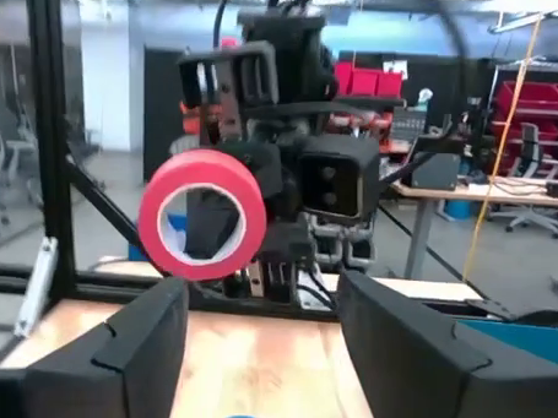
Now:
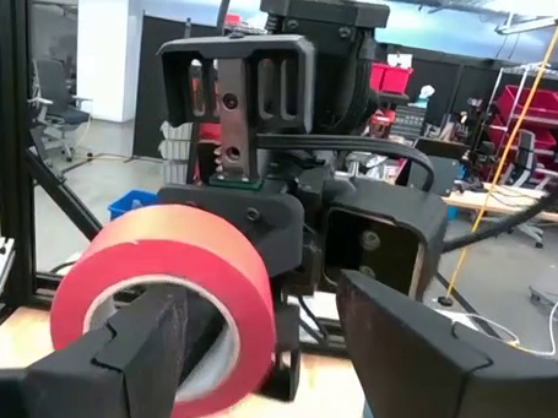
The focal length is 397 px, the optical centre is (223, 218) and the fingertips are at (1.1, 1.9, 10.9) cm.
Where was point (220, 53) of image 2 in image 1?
[215, 59]
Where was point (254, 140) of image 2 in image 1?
[243, 113]
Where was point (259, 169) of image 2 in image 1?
[249, 134]
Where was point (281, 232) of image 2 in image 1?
[266, 168]
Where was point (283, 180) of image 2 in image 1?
[266, 136]
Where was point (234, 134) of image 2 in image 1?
[230, 109]
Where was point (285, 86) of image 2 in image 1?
[259, 75]
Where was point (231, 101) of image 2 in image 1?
[225, 88]
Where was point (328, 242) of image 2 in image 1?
[302, 180]
